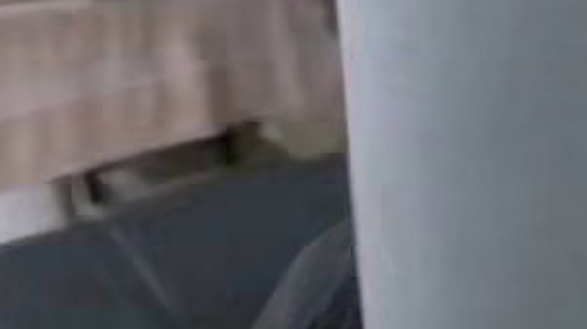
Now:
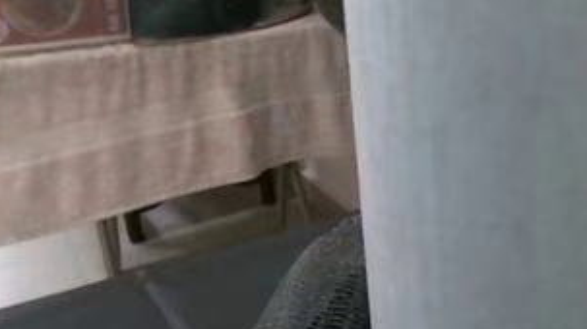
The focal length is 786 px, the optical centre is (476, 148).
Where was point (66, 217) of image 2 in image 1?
[23, 174]
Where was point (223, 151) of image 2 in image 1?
[184, 108]
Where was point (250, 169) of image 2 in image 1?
[212, 126]
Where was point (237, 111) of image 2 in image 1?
[196, 67]
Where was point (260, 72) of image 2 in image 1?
[220, 28]
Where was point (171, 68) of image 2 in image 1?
[128, 23]
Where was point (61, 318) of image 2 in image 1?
[25, 263]
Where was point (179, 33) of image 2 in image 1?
out of view
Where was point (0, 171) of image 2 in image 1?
out of view
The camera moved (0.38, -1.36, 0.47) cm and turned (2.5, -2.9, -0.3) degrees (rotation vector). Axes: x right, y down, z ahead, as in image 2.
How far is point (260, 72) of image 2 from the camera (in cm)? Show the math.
In image 1: (220, 28)
Lens distortion: small
Without the rotation = (220, 28) rotated by (-2.5, 2.9, 0.3) degrees = (265, 63)
Shift in y = 63 − 72 = -9 px, too small to triangulate
Estimated depth ≈ 95.7 cm
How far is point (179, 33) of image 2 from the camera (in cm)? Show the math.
In image 1: out of view, so can't triangulate
Estimated depth ≈ 91.0 cm
